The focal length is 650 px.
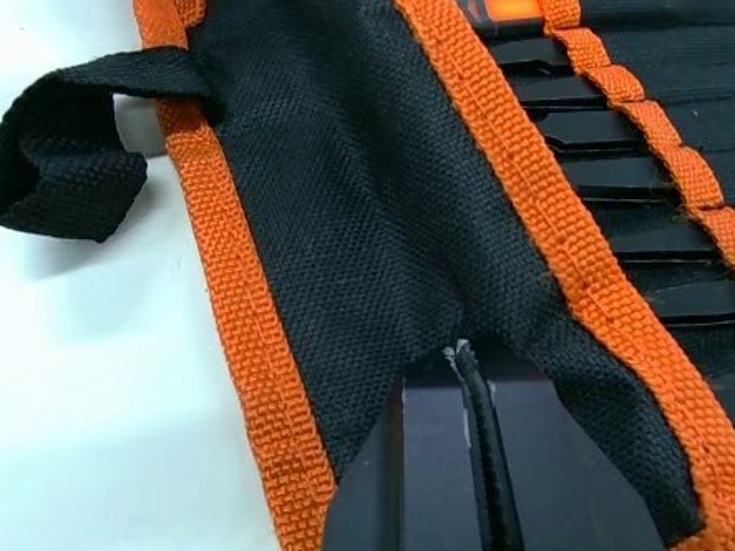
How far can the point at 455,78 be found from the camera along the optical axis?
11.8 cm

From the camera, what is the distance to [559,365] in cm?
9.6

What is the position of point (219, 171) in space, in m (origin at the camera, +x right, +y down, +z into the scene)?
(-0.027, -0.019, 0.124)

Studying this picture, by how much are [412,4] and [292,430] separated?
82mm

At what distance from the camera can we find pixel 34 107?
0.366ft

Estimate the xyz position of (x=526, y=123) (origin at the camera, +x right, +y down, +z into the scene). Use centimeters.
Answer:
(2.8, -2.7, 11.6)

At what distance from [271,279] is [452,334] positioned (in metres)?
0.032

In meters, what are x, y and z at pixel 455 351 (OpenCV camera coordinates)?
(0.013, 0.011, 0.093)

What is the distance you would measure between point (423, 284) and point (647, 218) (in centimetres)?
5.0

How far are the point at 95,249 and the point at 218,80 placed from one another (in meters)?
0.044

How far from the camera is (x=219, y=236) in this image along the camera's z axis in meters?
0.116

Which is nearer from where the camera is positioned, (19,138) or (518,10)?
(19,138)

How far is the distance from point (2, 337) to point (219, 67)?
6.8 cm

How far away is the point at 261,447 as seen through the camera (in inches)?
3.77

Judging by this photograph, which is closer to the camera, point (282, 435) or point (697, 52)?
point (282, 435)

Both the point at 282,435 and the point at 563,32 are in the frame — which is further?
the point at 563,32

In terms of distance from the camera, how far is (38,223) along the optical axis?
0.108m

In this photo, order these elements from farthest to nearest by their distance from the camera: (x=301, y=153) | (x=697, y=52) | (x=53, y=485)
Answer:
(x=697, y=52), (x=301, y=153), (x=53, y=485)

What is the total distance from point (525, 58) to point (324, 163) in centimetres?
6.0

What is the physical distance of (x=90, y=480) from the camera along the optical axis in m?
0.095

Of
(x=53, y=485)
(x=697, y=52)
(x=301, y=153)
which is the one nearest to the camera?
(x=53, y=485)

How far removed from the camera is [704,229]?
0.408 ft

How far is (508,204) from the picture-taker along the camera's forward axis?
0.108 meters
